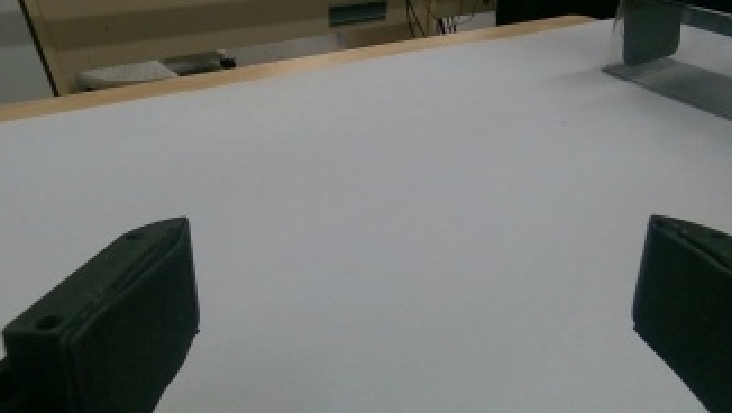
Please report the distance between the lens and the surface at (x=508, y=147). Around 34.3 cm.
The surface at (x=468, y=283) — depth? Roughly 22.9 cm from the viewpoint.
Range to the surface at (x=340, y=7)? It's roughly 154.7 cm from the lens.
